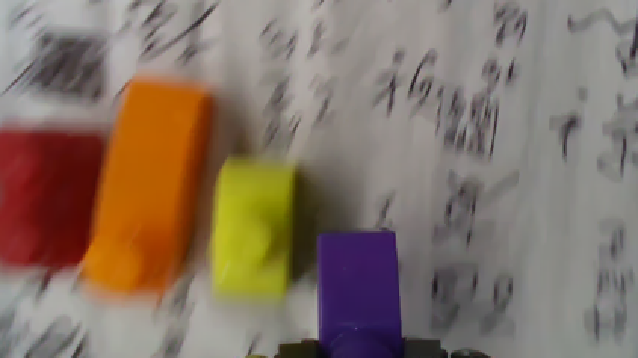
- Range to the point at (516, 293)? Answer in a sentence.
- The camera sees the point at (516, 293) at a depth of 32.1 cm.
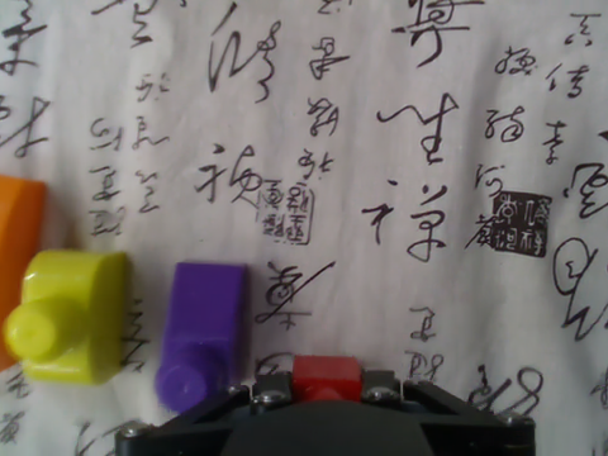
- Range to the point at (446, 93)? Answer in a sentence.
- The camera sees the point at (446, 93) at a depth of 27.9 cm.
